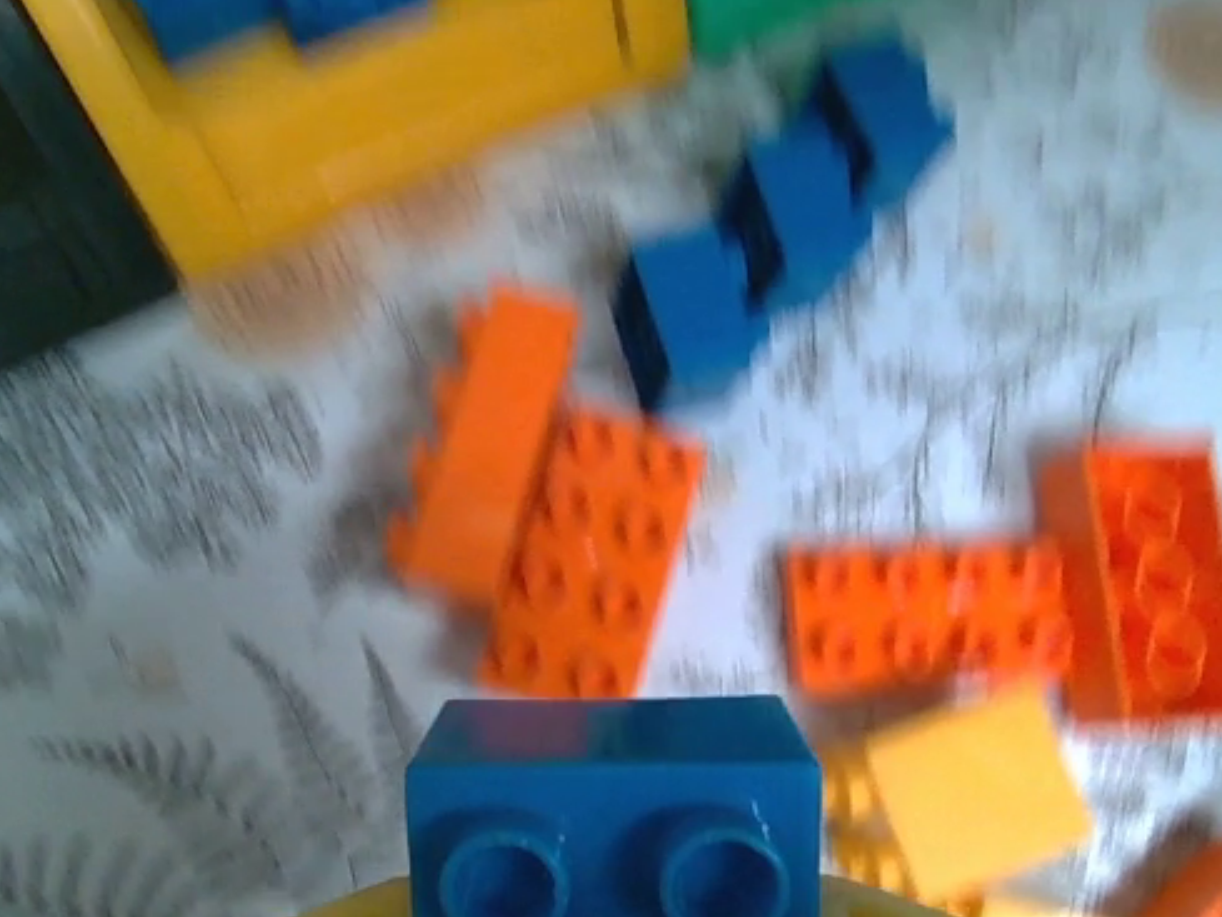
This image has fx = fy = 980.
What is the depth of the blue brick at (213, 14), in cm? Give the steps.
True size ≈ 2.9 cm
Opposite edges: (141, 14), (278, 14)
Size in the image = 278 − 141 = 137 px
Depth = focal length × true size / size in the image = 980 × 2.9 / 137 = 20.7 cm
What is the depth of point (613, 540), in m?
0.199
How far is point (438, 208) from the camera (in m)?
0.232
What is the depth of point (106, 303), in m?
0.185
